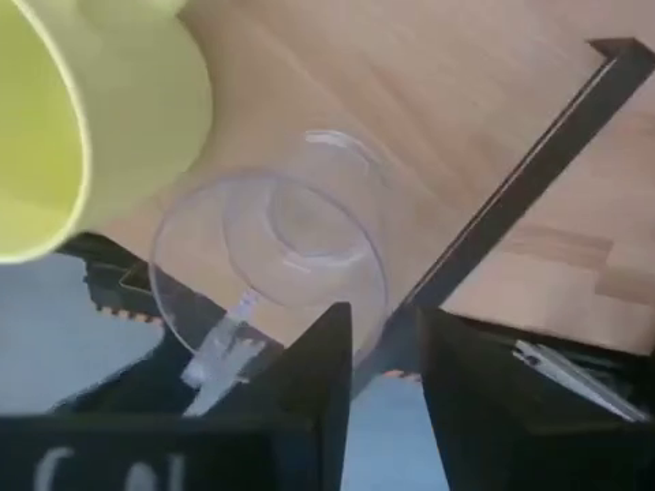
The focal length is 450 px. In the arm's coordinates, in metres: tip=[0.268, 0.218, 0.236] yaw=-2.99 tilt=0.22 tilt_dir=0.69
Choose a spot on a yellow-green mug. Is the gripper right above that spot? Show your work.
Yellow-green mug: at (23, 123)
Where the gripper would land: (413, 185)
Error right in the picture ≈ -0.147 m
Error up in the picture ≈ 0.032 m
Picture right, in the arm's axes = (cos(yaw), sin(yaw)) = (cos(-2.99), sin(-2.99)) = (-0.989, -0.151)
Picture up, in the arm's axes = (-sin(yaw), cos(yaw)) = (0.151, -0.989)
Move = error right × picture right + error up × picture up = -0.147 × (-0.989, -0.151) + 0.032 × (0.151, -0.989) = (0.150, -0.009) m
Target = tip + move = (0.268, 0.218) + (0.150, -0.009) = (0.418, 0.209) m
Distance to move = √(0.150² + (-0.009)²) = 0.150 m
Lined up (within 0.02 m)? 0.150 ≥ 0.02, so no
